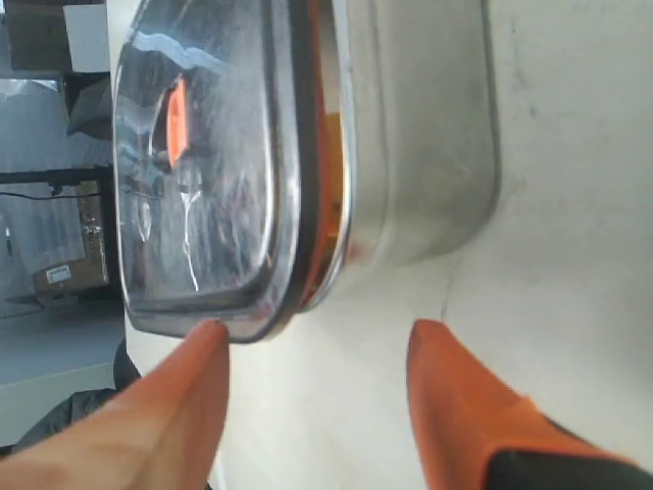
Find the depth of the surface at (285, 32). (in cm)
The depth is 13.0 cm.
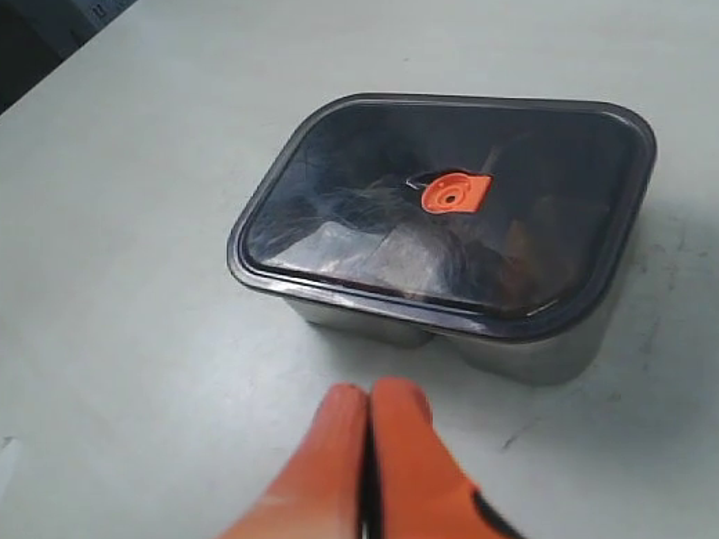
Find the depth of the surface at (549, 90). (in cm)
The depth is 48.2 cm.
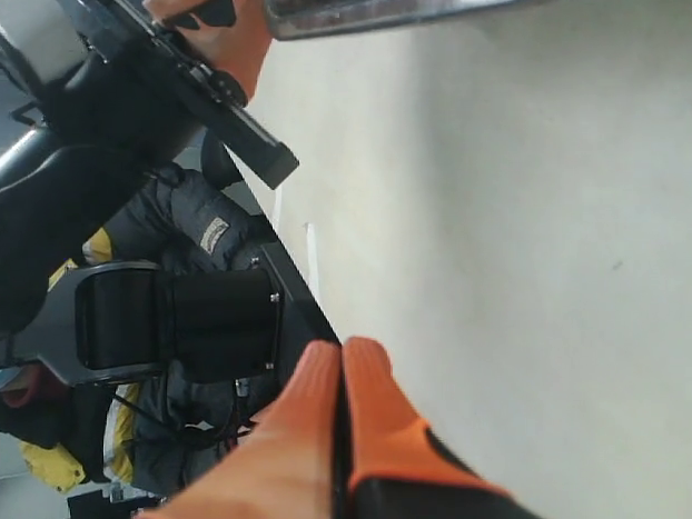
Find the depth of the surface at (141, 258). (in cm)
The depth is 102.7 cm.
